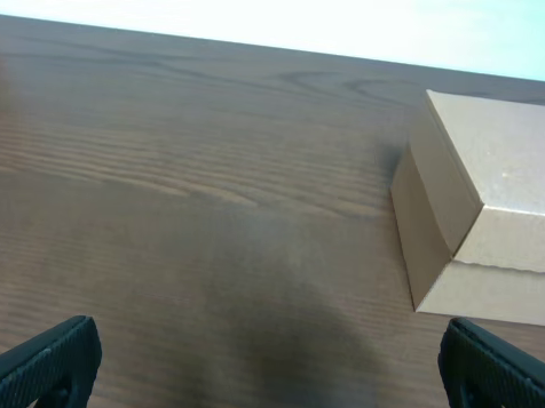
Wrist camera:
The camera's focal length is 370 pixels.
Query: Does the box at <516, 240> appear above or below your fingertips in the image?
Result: above
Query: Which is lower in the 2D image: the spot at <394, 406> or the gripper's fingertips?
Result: the spot at <394, 406>
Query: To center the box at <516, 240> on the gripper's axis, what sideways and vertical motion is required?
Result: 5.3 inches right / 1.2 inches down
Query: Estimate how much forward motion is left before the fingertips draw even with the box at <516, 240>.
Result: about 3.9 inches
